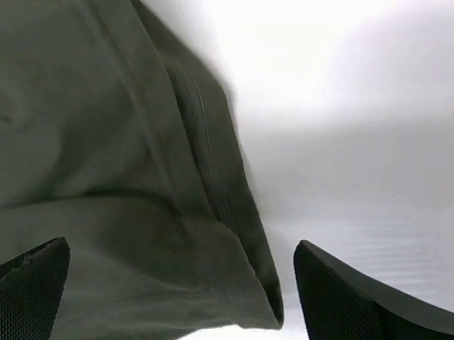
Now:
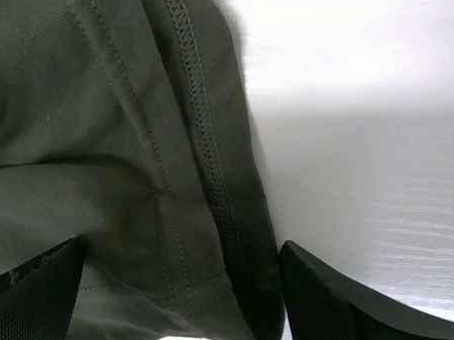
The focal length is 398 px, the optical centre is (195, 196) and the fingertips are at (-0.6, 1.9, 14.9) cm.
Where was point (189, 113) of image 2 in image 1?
[197, 153]
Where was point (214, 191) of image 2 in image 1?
[219, 211]
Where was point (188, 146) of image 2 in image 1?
[198, 178]
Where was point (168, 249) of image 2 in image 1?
[196, 254]
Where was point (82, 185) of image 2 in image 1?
[118, 212]
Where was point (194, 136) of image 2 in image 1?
[202, 170]
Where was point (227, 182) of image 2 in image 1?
[228, 203]
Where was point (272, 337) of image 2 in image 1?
[276, 313]
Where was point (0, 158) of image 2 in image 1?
[58, 192]
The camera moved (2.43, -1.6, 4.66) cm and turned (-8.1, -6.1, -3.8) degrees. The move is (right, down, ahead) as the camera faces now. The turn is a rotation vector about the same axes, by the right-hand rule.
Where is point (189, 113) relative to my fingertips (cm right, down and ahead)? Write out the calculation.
In image 1: (197, 153)
Lens distortion: small
With the camera's turn undone = (197, 153) rotated by (8.1, 6.1, 3.8) degrees = (245, 96)
Disparity in x = 245 - 189 = 56 px
Pixels from centre = 245 - 195 = 50 px
Depth = (focal length * move right - pixels from centre * move ahead) / disparity = (398 * 2.43 - 50 * 4.66) / 56 = (967.14 - 233) / 56 = 734.14 / 56 = 13.1 cm
Right of the camera = (x - centre x) * depth / focal length = (189 - 195) * 13.1 / 398 = -0.2 cm
Down from the camera = (y - centre y) * depth / focal length = (113 - 196) * 13.1 / 398 = -2.7 cm
Offset = (right, down, depth) - fingertips = (-0.2, -2.7, 13.1) - (-0.6, 1.9, 14.9) = (0.4, -4.6, -1.8) cm
Would the fingertips close on that exact spot? no
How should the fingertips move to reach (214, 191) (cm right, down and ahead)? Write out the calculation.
In image 1: (219, 211)
Lens distortion: small
With the camera's turn undone = (219, 211) rotated by (8.1, 6.1, 3.8) degrees = (263, 157)
Disparity in x = 263 - 214 = 49 px
Pixels from centre = 263 - 195 = 68 px
Depth = (focal length * move right - pixels from centre * move ahead) / disparity = (398 * 2.43 - 68 * 4.66) / 49 = (967.14 - 316.88) / 49 = 650.26 / 49 = 13.3 cm
Right of the camera = (x - centre x) * depth / focal length = (214 - 195) * 13.3 / 398 = 0.6 cm
Down from the camera = (y - centre y) * depth / focal length = (191 - 196) * 13.3 / 398 = -0.2 cm
Offset = (right, down, depth) - fingertips = (0.6, -0.2, 13.3) - (-0.6, 1.9, 14.9) = (1.2, -2.1, -1.6) cm
Would the fingertips close on that exact spot? no
